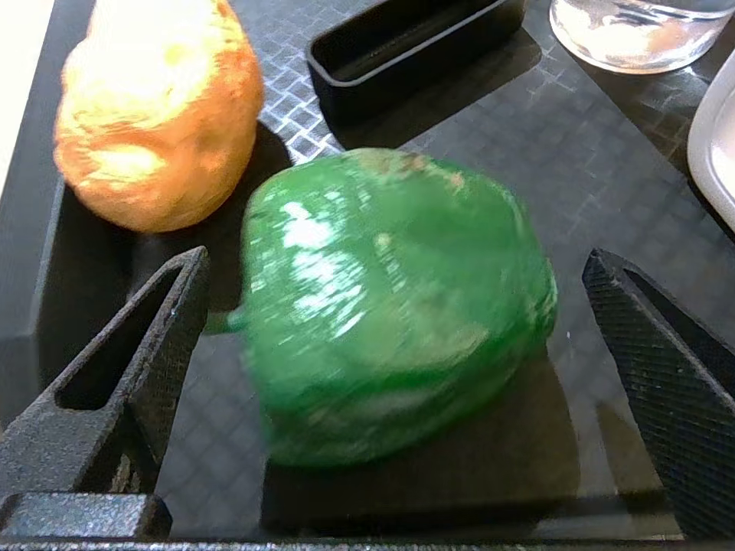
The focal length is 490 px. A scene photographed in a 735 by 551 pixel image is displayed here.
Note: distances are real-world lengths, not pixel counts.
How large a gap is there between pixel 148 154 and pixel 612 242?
0.154m

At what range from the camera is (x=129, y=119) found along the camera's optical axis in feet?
0.474

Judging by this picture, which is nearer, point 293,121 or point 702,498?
point 702,498

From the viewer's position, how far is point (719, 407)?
77 mm

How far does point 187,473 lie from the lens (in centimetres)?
14.7

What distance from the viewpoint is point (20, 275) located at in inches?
6.13

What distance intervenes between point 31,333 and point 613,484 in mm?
176

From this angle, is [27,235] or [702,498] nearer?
[702,498]

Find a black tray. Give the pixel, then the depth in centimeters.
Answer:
[595, 200], 17.9 centimeters

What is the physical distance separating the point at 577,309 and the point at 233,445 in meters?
0.117

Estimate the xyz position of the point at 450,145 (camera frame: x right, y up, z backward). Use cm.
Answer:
(3.2, 5.1, -19.6)

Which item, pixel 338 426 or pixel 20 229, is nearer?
pixel 338 426

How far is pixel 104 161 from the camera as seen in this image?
0.483ft

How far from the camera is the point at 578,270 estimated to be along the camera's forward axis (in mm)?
168

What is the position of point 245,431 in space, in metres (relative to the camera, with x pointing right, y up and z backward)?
(-0.038, -0.048, -0.152)

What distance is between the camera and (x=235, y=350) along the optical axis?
0.537 feet

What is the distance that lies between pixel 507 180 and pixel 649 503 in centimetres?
11.3

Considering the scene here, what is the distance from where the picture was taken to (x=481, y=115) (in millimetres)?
201
